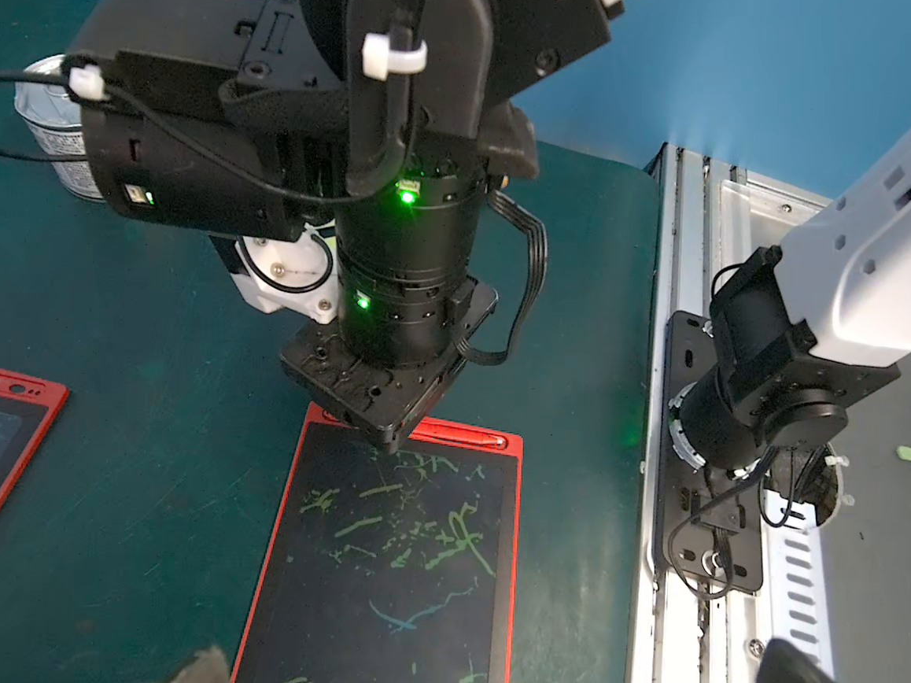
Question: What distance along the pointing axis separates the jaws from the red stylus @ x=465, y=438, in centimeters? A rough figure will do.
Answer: Around 23 cm forward.

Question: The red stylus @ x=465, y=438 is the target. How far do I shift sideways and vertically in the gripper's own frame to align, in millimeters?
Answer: Shift 18 mm left and 117 mm down.

